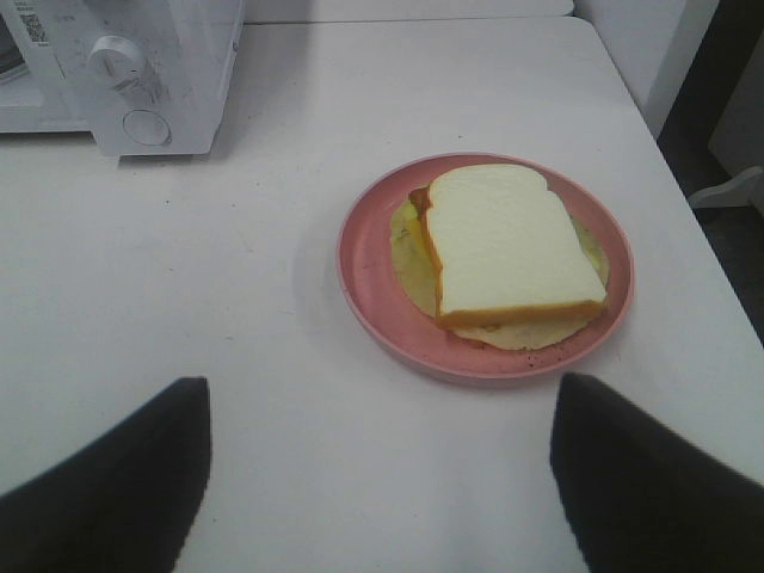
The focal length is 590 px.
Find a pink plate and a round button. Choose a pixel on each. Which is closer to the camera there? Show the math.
Pink plate: pixel (407, 333), depth ≈ 41.1 cm
Round button: pixel (147, 128), depth ≈ 49.1 cm
Comparison: 41.1 < 49.1
Closer: pink plate
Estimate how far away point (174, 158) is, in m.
0.537
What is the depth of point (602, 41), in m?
0.666
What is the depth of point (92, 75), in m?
0.451
